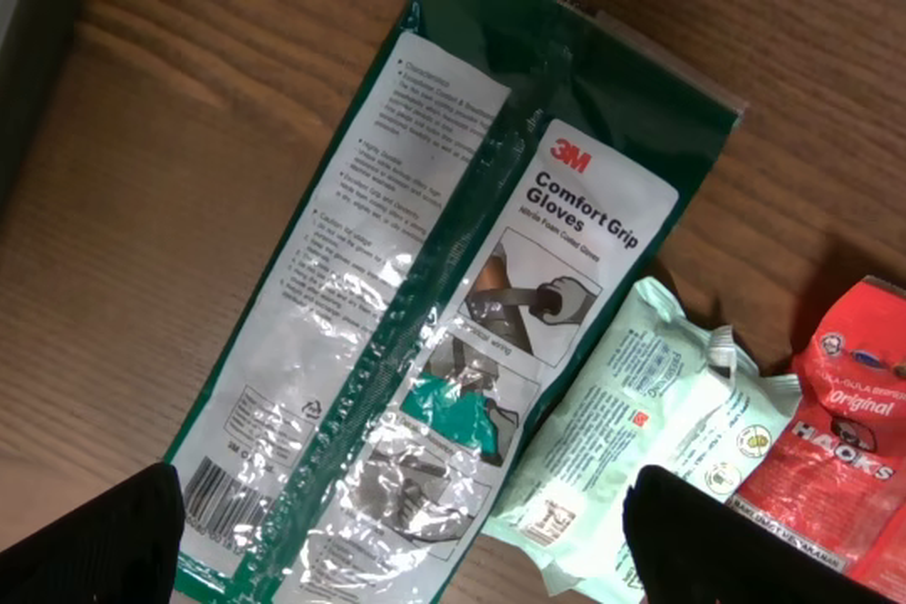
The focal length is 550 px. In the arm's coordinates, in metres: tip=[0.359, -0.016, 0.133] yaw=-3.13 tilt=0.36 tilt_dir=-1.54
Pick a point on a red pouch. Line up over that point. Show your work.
Red pouch: at (838, 477)
Going straight down, the gripper lands at: (401, 354)
Error right in the picture ≈ 0.168 m
Error up in the picture ≈ -0.043 m
Picture right, in the arm's axes = (cos(yaw), sin(yaw)) = (cos(-3.13), sin(-3.13)) = (-1.000, -0.012)
Picture up, in the arm's axes = (-sin(yaw), cos(yaw)) = (0.012, -1.000)
Move = error right × picture right + error up × picture up = 0.168 × (-1.000, -0.012) + (-0.043) × (0.012, -1.000) = (-0.169, 0.041) m
New position = tip + move = (0.359, -0.016) + (-0.169, 0.041) = (0.190, 0.025) m
Distance to move = √((-0.169)² + 0.041²) = 0.174 m
Already lined up (within 0.02 m)? 0.174 ≥ 0.02, so no
